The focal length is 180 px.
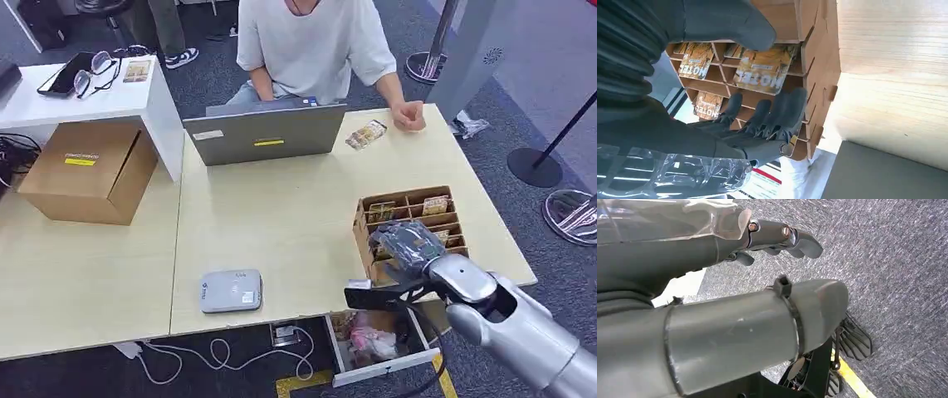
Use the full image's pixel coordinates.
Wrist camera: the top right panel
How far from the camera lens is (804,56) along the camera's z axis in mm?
146

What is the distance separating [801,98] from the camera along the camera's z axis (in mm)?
152

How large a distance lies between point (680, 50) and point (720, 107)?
101 mm

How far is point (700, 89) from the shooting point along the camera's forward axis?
0.27 m

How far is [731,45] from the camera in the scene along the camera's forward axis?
0.21 m

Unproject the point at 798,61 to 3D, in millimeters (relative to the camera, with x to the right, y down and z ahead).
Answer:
(23, -35, 164)

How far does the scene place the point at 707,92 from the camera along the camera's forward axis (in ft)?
0.86

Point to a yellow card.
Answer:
(762, 75)

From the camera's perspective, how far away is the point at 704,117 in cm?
27.5

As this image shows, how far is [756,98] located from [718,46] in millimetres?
76

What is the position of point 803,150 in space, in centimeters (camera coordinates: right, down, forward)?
(3.7, 6.1, 21.9)

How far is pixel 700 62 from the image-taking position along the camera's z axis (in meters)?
0.23

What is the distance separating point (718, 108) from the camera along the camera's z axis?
10.54 inches
